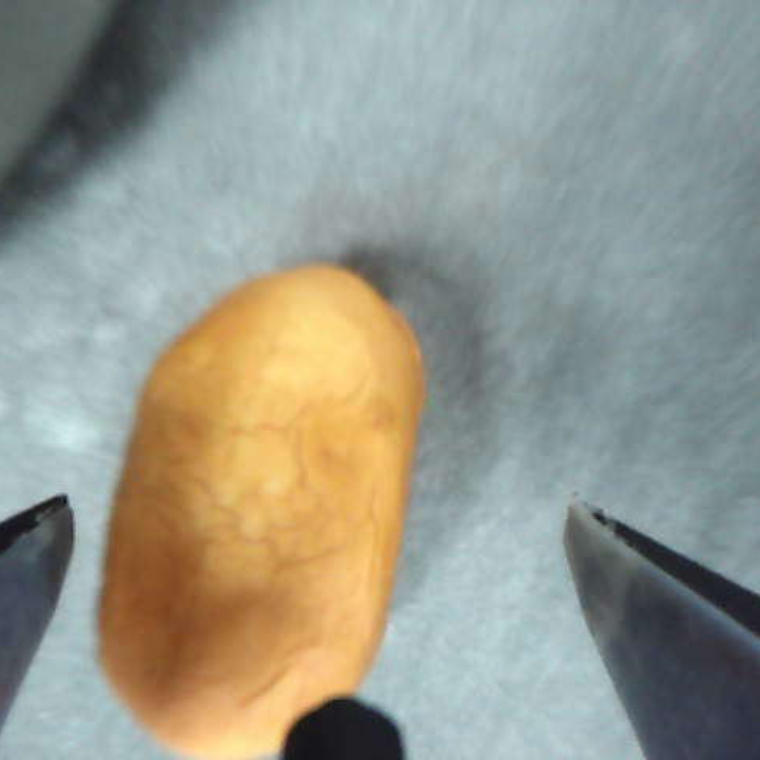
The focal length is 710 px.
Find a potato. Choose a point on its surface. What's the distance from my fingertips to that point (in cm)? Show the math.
Where the fingertips would meet: at (333, 515), depth: about 13.4 cm
Potato: at (265, 507), depth: about 11.5 cm
Ahead = object depth - fingertip depth = 11.5 - 13.4 = -1.9 cm
Right of the fingertips: about -1.1 cm
Down from the fingertips: about -0.5 cm
Distance = sqrt(ahead^2 + right^2 + down^2) = sqrt((-1.9)^2 + (-1.1)^2 + (-0.5)^2) = 2.3 cm
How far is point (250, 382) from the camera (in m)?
0.119
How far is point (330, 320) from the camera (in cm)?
12.4
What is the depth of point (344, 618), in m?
0.115
